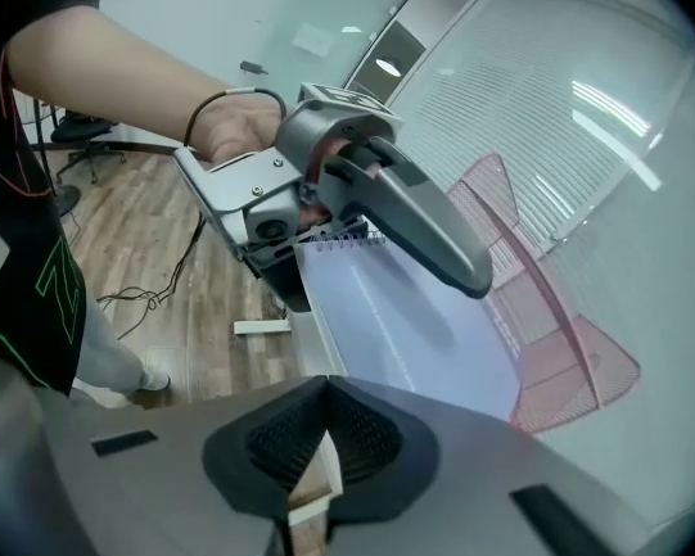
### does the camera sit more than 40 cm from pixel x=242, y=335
Yes

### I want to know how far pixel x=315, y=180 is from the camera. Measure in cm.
Approximately 11.2 cm

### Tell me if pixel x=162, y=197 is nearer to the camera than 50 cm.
No

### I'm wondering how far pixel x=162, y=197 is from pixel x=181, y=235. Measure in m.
Approximately 0.492 m

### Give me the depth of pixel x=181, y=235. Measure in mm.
Approximately 992 mm

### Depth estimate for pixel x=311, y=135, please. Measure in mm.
Approximately 94 mm

